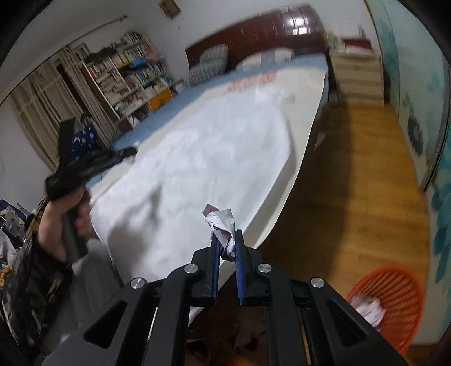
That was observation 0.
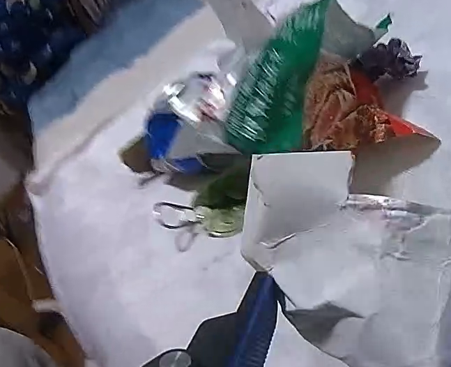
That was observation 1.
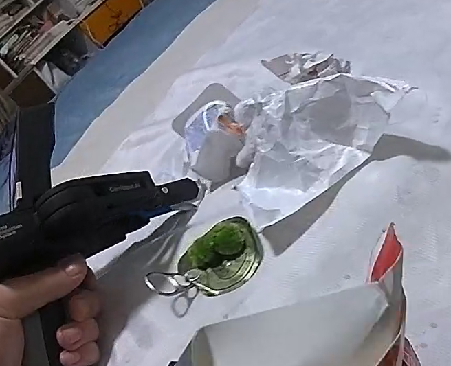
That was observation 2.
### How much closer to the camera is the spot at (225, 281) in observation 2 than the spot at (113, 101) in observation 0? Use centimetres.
150.2 centimetres

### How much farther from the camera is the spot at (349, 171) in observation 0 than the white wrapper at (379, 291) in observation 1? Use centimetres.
65.1 centimetres

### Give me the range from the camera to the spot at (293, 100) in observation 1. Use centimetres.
19.6 centimetres

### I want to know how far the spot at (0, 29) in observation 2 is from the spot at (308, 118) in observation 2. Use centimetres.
237.6 centimetres

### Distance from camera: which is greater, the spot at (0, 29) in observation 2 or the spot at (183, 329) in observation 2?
The spot at (0, 29) in observation 2

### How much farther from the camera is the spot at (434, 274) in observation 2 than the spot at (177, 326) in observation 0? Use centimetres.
14.2 centimetres

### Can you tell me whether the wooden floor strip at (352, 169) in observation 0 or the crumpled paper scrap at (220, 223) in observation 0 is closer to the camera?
The crumpled paper scrap

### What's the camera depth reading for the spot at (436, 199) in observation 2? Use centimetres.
21.6 centimetres

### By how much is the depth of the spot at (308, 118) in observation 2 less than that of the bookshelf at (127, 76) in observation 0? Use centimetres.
152.8 centimetres

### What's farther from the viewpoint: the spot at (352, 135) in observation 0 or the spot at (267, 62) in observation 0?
The spot at (267, 62) in observation 0

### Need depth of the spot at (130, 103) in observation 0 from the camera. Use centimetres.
194.8 centimetres

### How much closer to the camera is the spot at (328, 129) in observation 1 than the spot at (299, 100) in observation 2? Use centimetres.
4.3 centimetres

